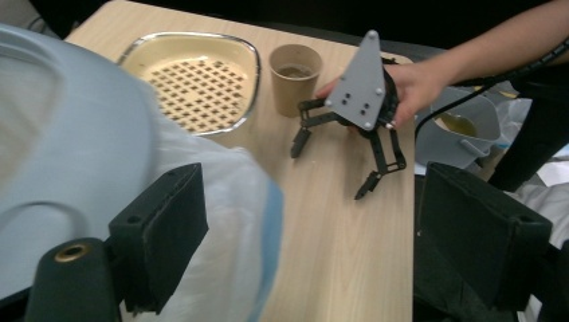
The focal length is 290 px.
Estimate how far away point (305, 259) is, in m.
0.325
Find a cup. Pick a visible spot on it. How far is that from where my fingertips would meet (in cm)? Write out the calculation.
Where the fingertips would meet: at (309, 180), depth ≈ 11.4 cm
Cup: at (295, 61), depth ≈ 41.3 cm
Forward = object depth - fingertip depth = 41.3 - 11.4 = 29.9 cm
Right of the fingertips ≈ 0.6 cm
Down from the fingertips ≈ -15.0 cm
Distance = sqrt(forward^2 + right^2 + down^2) = sqrt(29.9^2 + 0.6^2 + (-15.0)^2) = 33.5 cm
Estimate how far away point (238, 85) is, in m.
0.319
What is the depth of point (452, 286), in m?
0.402
